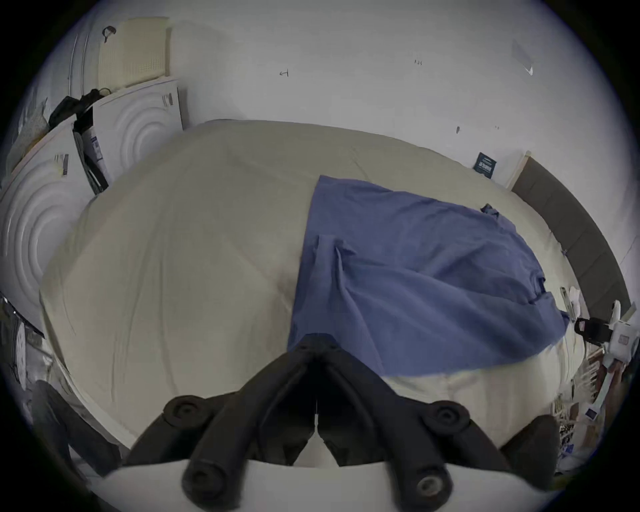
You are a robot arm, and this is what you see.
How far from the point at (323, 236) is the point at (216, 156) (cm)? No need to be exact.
41 centimeters
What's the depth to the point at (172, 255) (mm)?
214 millimeters
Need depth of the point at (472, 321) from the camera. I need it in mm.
187 millimeters
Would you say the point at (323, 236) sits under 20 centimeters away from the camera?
no
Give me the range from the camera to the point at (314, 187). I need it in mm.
340 millimeters
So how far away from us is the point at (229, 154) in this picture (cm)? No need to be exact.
43 centimeters
